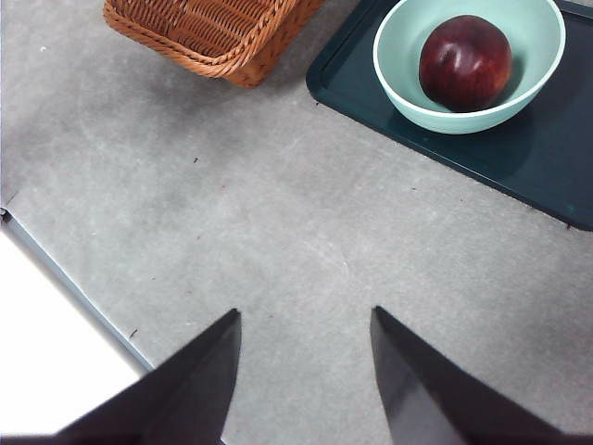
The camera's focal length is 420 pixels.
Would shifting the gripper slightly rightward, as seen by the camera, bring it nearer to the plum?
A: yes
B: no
A
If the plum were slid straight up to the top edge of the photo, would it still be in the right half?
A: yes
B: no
A
